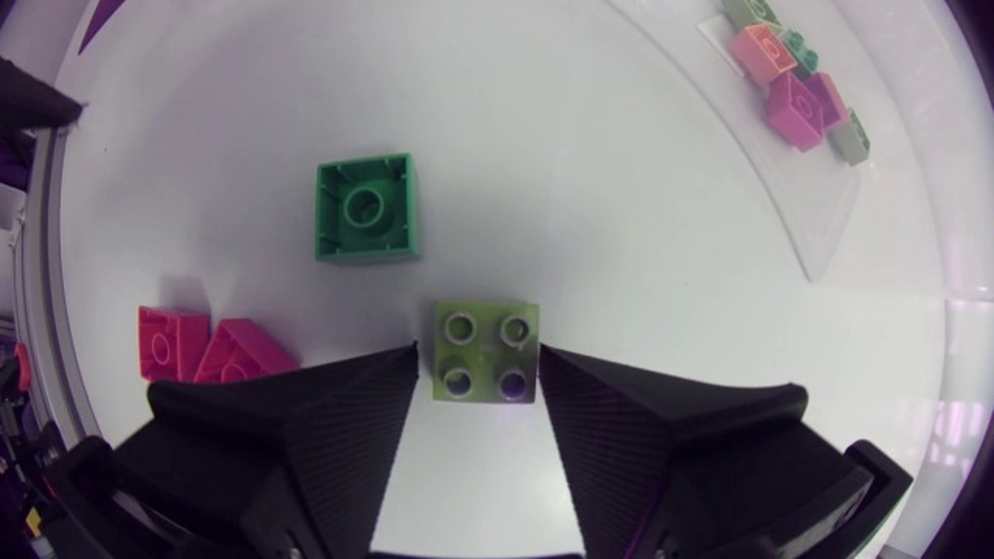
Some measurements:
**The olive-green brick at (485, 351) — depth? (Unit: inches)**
~4 inches

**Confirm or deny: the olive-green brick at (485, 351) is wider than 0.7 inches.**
yes

